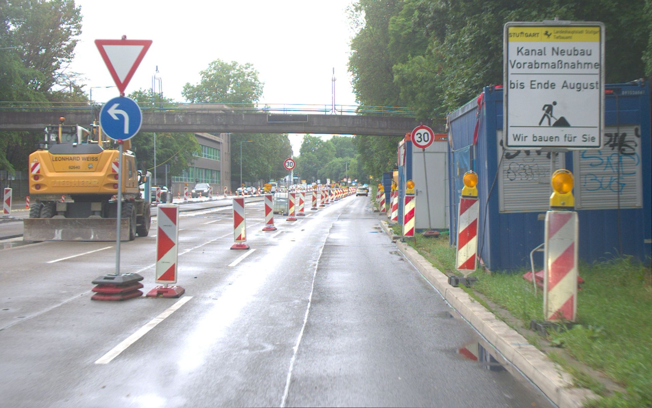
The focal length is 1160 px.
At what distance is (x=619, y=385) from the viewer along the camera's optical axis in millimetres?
8425

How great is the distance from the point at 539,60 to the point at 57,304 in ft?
22.3

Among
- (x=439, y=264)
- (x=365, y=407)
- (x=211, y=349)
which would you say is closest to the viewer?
(x=365, y=407)

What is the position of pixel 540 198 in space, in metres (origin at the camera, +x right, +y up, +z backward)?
(3.19, 0.03, -17.16)

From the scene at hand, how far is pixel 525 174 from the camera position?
17155 millimetres

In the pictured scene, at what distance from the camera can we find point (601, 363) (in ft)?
29.9

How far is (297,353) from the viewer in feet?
35.4

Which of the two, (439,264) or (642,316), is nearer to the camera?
(642,316)

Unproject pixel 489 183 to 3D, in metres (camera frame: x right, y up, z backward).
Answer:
(2.62, 0.26, -18.43)

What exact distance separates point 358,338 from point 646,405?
496 centimetres

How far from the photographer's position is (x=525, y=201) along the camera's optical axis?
17.2m

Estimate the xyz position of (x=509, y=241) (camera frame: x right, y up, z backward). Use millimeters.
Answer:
(2731, -607, -17135)

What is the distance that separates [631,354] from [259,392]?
3.08 m

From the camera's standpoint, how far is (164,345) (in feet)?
36.4

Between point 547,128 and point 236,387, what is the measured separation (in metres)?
7.15

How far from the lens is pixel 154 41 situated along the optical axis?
15.5m

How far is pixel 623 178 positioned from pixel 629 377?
924 centimetres

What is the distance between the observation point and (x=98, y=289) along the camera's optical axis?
54.8 feet

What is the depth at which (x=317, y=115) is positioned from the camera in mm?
70241

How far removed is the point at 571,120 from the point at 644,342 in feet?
15.9

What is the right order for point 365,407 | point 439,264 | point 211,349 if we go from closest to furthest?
1. point 365,407
2. point 211,349
3. point 439,264

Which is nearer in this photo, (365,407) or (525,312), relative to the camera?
(365,407)

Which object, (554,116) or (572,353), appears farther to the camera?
(554,116)
